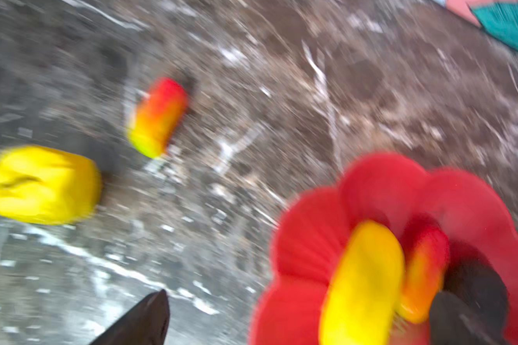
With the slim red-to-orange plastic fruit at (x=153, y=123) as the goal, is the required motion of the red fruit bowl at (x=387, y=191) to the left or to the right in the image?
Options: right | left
left
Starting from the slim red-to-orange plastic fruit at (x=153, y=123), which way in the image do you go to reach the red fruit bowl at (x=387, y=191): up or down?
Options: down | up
down
